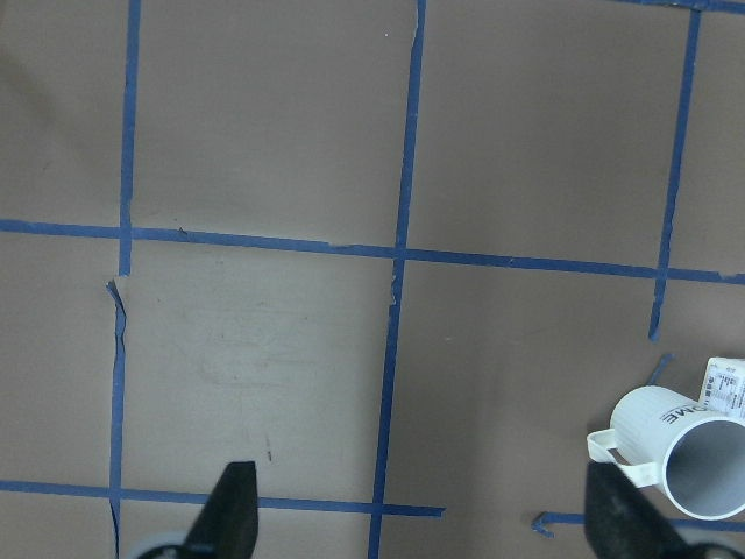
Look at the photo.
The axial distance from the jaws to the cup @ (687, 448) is 30.8 cm.
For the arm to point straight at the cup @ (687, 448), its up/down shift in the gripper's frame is 12.7 cm down.
